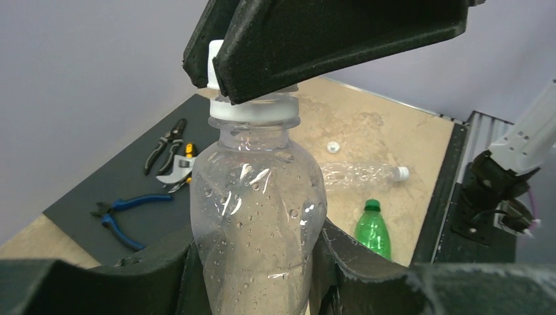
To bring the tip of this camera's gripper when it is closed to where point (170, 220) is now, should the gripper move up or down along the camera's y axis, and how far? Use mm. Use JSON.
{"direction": "down", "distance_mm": 93}

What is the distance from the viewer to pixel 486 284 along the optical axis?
3.2 cm

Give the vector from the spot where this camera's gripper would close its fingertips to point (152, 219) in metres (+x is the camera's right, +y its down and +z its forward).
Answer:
(-0.239, 0.092, 0.389)

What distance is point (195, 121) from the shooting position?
0.71m

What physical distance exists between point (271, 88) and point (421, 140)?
72.8 cm

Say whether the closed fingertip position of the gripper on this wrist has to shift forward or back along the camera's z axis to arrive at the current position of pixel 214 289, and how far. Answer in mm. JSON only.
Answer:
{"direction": "back", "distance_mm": 53}

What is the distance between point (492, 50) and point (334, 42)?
0.78 metres

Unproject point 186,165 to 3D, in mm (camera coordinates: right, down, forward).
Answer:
(-196, 14, 582)

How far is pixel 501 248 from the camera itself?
525 millimetres

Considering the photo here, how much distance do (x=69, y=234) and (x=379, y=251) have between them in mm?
565

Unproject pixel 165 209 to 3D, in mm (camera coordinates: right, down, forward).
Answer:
(-227, 99, 551)

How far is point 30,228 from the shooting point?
57.5 cm

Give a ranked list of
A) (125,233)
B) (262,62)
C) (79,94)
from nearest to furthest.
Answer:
(262,62) → (125,233) → (79,94)

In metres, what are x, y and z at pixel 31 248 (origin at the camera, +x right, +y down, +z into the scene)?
(-0.491, 0.176, 0.550)

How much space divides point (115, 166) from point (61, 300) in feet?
2.21

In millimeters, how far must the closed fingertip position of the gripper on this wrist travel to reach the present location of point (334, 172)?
497

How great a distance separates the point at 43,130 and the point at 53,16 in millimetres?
213

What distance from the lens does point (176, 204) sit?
0.56 meters

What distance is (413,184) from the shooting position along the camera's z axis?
2.067 feet

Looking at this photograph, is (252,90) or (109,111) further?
(109,111)

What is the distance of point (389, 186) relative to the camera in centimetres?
62.8

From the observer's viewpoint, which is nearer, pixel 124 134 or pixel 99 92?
pixel 99 92

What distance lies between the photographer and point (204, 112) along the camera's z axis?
0.73 meters

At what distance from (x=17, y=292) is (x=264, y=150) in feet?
0.22

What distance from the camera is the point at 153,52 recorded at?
0.68 metres

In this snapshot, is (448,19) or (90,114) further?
(90,114)

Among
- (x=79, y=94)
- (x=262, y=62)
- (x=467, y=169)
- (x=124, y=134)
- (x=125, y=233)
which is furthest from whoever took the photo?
(x=124, y=134)
